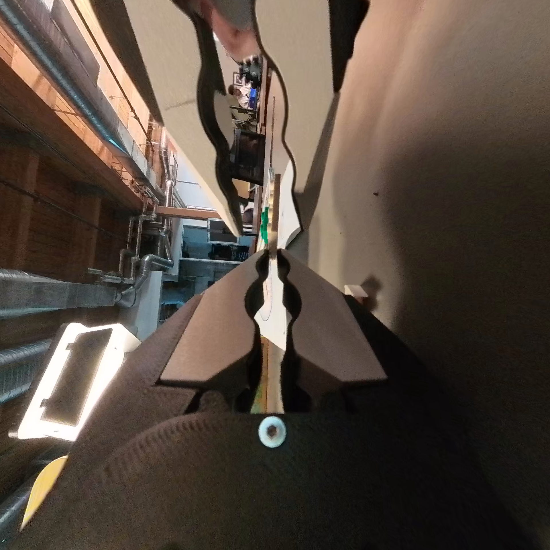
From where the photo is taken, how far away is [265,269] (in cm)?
12.8

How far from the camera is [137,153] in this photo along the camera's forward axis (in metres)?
3.902

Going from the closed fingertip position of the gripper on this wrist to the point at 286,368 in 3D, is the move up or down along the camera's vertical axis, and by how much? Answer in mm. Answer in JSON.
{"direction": "down", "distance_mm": 47}

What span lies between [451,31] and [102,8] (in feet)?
0.403

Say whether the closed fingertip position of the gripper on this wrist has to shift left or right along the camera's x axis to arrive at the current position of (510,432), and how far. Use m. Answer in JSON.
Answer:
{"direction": "right", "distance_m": 0.055}

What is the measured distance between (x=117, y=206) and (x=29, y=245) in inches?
75.55

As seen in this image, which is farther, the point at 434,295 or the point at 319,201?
the point at 319,201

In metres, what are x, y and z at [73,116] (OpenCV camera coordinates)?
(-2.875, -2.265, 3.297)

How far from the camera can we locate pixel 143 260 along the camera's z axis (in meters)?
4.657

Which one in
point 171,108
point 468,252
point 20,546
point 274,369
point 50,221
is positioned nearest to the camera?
point 20,546

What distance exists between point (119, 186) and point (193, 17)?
15.883 ft

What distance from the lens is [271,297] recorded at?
0.256 m

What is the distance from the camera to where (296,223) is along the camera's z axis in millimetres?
252

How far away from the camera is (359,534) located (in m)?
0.038

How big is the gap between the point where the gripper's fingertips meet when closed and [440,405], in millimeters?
113

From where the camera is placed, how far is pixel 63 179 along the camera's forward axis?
3.396 metres

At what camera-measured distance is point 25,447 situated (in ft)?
8.672

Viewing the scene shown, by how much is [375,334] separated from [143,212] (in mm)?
5627

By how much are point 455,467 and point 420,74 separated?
0.126 meters

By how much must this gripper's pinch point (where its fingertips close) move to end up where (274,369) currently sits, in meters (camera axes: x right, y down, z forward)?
(-0.001, 0.155, 0.190)

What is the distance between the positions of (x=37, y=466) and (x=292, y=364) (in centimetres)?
432.8

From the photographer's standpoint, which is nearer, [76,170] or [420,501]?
[420,501]

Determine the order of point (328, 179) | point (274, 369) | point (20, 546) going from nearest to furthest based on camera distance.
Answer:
1. point (20, 546)
2. point (328, 179)
3. point (274, 369)

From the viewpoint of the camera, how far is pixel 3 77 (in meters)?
1.957

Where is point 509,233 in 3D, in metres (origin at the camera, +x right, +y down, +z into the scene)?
(0.057, -0.010, 0.056)

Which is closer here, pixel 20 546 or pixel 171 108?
pixel 20 546

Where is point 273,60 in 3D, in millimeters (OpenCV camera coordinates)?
(-1, -81, 87)
